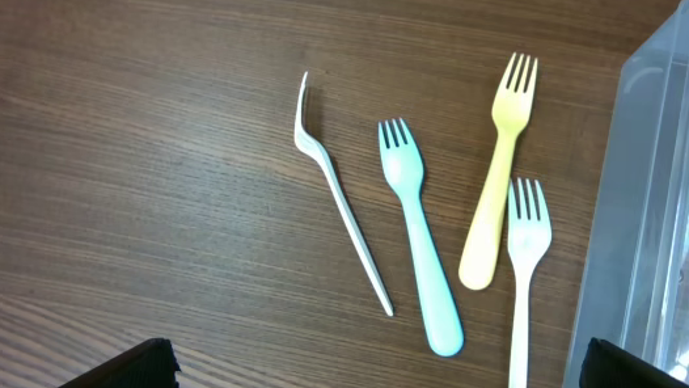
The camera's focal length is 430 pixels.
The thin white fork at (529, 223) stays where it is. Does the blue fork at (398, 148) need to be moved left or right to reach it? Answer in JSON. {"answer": "right"}
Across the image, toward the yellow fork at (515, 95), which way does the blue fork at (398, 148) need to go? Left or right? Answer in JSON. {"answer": "right"}
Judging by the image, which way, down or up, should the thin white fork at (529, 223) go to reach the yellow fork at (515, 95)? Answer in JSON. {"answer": "up"}
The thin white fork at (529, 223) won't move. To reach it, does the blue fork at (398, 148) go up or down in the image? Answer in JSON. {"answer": "down"}
